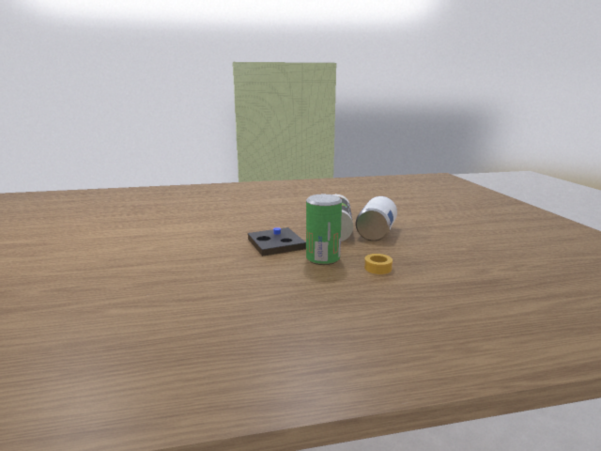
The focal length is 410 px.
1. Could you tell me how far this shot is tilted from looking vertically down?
71°.
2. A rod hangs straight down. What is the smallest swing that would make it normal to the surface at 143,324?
0°.
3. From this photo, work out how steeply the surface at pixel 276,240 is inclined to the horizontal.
1°.
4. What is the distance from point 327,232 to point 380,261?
4.6 inches.
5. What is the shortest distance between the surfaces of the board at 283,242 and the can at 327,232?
1.0 inches.
